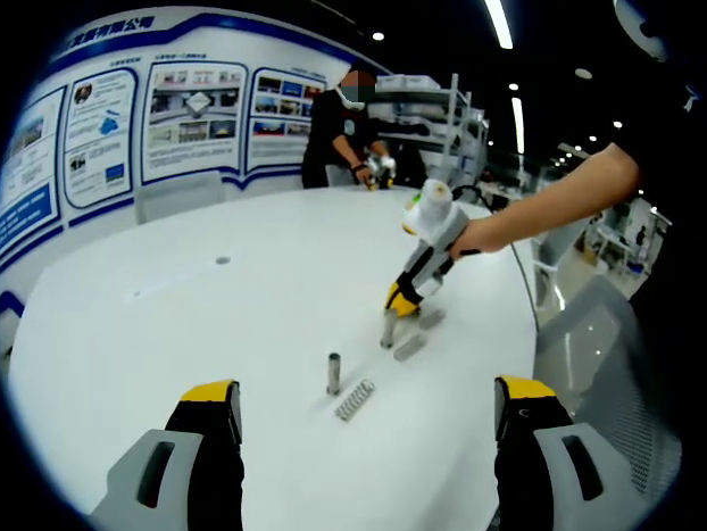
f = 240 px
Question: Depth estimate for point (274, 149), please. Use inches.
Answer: about 86.7 inches

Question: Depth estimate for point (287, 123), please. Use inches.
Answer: about 85.1 inches

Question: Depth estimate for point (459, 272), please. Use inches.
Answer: about 20.8 inches

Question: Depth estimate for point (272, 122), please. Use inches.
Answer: about 79.8 inches

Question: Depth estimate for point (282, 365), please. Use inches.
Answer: about 10.3 inches

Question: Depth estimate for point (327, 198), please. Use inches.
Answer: about 44.9 inches

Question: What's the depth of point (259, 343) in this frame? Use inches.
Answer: about 11.3 inches

